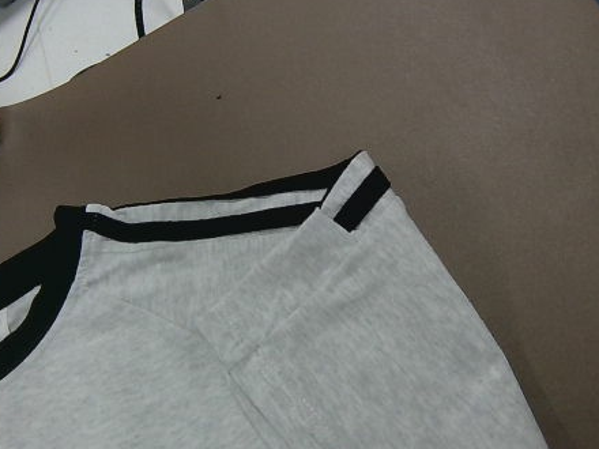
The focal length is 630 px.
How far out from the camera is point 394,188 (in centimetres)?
33.4

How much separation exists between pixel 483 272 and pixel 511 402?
6.1 centimetres

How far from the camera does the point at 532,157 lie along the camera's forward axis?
31.2 cm

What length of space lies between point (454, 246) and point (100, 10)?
468 millimetres

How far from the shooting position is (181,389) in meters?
0.34

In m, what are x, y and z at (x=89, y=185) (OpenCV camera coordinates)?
(-0.136, -0.025, 0.407)

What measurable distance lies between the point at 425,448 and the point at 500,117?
0.551 feet

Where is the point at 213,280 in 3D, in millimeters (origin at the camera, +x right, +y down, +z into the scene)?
(-48, 31, 351)

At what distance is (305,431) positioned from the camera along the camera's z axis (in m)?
0.31

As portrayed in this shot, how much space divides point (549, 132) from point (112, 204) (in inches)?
10.19

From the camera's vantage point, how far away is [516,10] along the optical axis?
13.46 inches

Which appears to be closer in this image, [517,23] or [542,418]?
[542,418]

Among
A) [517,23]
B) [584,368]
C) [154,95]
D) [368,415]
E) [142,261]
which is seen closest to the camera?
[584,368]

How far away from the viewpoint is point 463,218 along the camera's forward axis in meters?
0.32

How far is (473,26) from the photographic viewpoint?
0.35 meters

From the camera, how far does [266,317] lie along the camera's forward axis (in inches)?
12.96

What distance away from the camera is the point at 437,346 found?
0.29 m

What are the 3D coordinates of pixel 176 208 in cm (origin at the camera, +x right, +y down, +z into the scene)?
(-7.2, -0.9, 36.8)

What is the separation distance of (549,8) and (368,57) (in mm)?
102

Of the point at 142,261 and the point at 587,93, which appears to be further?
the point at 142,261

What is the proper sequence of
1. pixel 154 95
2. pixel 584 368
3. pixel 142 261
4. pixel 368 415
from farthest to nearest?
pixel 154 95 > pixel 142 261 > pixel 368 415 > pixel 584 368

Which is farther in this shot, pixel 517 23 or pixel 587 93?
pixel 517 23

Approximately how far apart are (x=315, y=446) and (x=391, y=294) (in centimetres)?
8.0
